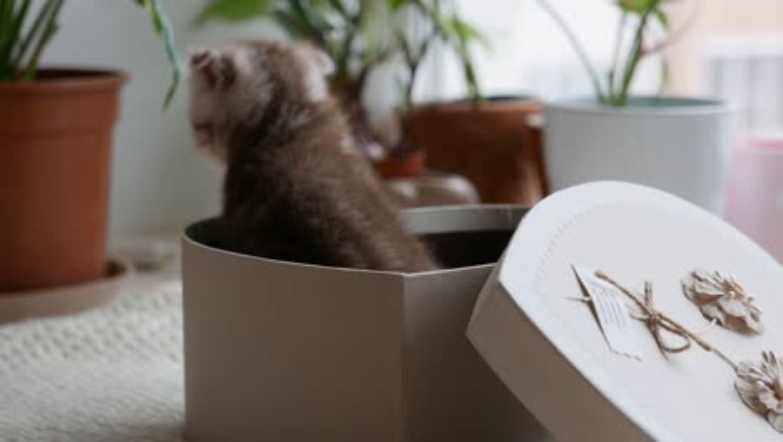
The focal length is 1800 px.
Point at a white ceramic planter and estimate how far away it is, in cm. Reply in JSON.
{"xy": [643, 146], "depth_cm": 137.0}
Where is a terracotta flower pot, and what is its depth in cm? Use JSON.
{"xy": [484, 146], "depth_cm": 168.0}
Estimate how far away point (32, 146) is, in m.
1.42
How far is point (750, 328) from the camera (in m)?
1.05
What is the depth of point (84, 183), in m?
1.45
